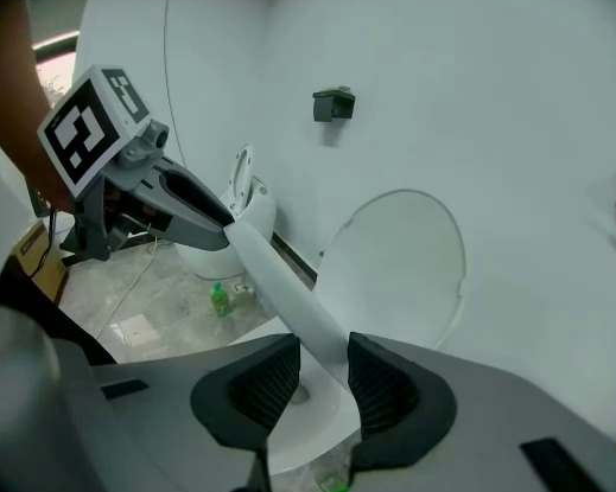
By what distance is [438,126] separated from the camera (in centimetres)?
42.0

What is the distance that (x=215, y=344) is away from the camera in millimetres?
789

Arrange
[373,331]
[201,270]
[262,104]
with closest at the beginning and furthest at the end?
[373,331]
[201,270]
[262,104]

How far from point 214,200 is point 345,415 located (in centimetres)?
62.8

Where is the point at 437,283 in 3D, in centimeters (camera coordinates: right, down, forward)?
(24.6, 7.3, 29.0)

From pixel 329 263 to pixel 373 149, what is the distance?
1.633ft

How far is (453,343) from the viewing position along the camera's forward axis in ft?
1.70

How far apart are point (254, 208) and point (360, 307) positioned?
0.81 m

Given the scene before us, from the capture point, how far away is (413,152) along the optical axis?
1.692 ft

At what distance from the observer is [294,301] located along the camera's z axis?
0.11 meters

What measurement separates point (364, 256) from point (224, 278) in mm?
1034

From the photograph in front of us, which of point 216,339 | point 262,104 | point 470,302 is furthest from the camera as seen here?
point 262,104

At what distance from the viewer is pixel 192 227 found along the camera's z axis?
0.456ft

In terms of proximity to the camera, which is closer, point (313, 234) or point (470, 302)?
point (470, 302)

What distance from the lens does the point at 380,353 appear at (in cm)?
7.5

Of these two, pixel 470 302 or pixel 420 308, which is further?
pixel 470 302

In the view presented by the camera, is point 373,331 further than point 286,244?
No

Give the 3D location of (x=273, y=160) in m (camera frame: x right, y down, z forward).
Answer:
(-0.267, -0.646, 1.293)

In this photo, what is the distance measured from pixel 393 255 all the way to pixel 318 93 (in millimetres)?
763

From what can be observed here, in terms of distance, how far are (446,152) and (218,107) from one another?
1.66 metres

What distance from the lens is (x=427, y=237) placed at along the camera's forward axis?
302mm

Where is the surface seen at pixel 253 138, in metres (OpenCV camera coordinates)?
(-0.513, -0.989, 1.499)

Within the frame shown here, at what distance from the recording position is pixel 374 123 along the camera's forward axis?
1.968ft
